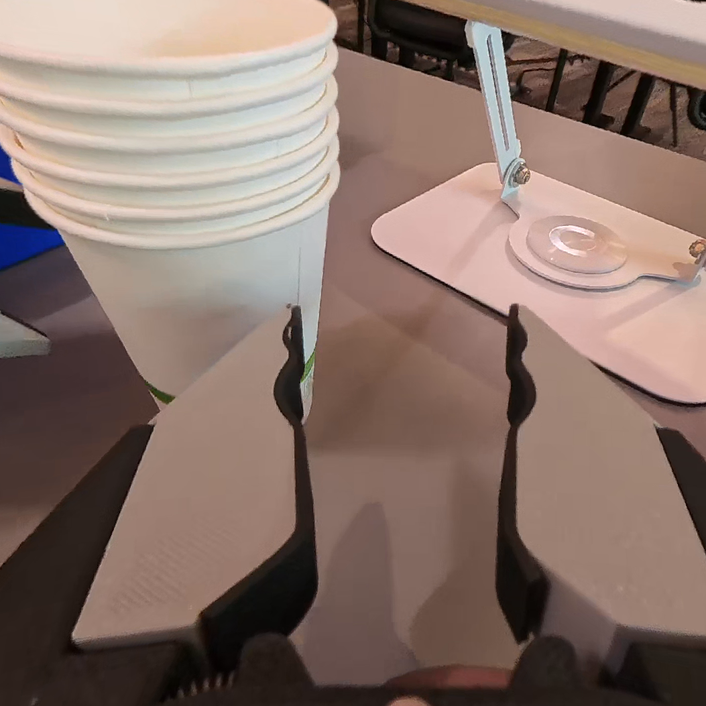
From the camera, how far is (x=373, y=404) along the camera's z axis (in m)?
0.247

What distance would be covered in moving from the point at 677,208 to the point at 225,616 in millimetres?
434

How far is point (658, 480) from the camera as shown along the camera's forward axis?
7.7 centimetres

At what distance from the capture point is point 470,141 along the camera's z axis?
0.461 m

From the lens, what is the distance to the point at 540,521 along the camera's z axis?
0.237ft

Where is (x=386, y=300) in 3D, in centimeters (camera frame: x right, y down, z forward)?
(2.1, -2.9, 30.2)

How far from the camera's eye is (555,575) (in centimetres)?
6.5

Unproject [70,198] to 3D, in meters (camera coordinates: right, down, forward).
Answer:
(-0.067, -0.037, 0.138)

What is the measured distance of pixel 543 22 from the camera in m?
0.209

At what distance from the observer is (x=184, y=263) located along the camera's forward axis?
0.149m

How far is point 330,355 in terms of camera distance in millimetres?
269

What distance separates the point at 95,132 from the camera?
12.4 cm

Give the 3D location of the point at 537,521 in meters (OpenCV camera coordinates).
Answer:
(0.026, 0.023, 0.072)
